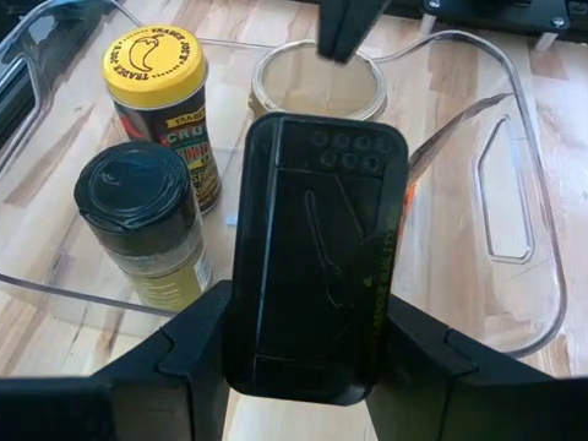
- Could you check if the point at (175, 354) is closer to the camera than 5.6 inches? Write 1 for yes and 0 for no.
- 1
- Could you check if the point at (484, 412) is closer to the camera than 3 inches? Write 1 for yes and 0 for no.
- 1
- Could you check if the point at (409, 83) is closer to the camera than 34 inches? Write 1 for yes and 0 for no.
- 1
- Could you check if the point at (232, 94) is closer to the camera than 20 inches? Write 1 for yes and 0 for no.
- 1
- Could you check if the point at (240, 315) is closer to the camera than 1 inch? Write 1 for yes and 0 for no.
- 0
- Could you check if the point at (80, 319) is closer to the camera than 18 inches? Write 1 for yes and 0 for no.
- 1
